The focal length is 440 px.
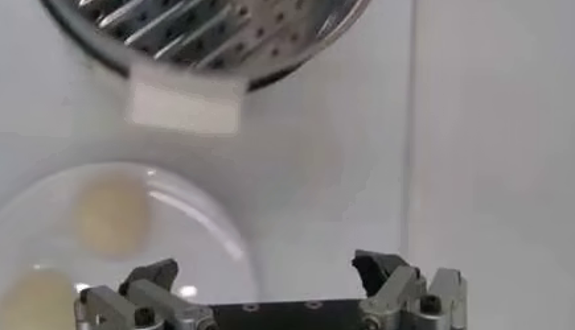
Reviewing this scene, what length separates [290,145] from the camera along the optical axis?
557mm

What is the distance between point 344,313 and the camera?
159 mm

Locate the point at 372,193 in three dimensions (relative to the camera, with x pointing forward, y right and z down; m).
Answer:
(0.597, 0.111, 0.038)

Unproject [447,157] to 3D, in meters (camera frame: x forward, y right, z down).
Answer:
(0.633, 0.221, -0.010)

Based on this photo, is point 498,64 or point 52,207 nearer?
point 52,207

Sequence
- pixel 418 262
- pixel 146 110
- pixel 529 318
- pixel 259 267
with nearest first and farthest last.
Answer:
pixel 146 110, pixel 259 267, pixel 418 262, pixel 529 318

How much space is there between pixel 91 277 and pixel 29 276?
0.06 m

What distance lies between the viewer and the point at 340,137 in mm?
584

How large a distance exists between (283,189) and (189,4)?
0.853 ft

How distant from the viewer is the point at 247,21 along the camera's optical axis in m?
0.39

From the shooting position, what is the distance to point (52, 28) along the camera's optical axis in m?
0.46

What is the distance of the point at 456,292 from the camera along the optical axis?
0.559 ft

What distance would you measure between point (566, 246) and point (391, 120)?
13.83 inches

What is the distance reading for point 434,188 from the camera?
24.55 inches

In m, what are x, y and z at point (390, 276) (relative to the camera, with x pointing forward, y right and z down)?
(0.189, 0.043, 0.047)

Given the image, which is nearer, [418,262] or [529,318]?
[418,262]

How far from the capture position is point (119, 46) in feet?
1.00

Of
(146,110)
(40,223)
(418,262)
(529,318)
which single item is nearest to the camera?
(146,110)

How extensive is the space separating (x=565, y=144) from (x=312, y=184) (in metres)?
0.43

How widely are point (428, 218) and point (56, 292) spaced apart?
0.48 m

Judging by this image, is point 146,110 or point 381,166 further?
point 381,166

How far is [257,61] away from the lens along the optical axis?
388 millimetres

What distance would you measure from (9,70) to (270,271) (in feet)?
1.23
